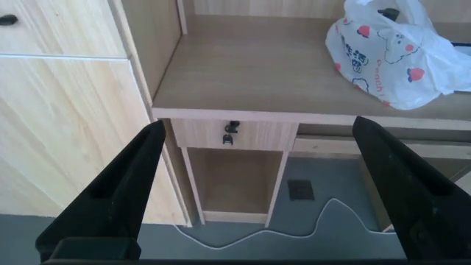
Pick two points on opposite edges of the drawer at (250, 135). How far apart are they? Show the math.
True size ≈ 27.5 cm
Edges: (175, 132), (294, 137)
Apparent size = √((294 - 175)² + (137 - 132)²) = 119 px
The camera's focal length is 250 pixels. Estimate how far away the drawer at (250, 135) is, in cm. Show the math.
Depth = focal length · true size / apparent size = 250 · 27.5 / 119 = 57.8 cm
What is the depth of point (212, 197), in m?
0.969
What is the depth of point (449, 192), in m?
0.081
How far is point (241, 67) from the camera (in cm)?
59.4
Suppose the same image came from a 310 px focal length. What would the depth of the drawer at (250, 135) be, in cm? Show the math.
Depth = focal length · true size / apparent size = 310 · 27.5 / 119 = 71.6 cm
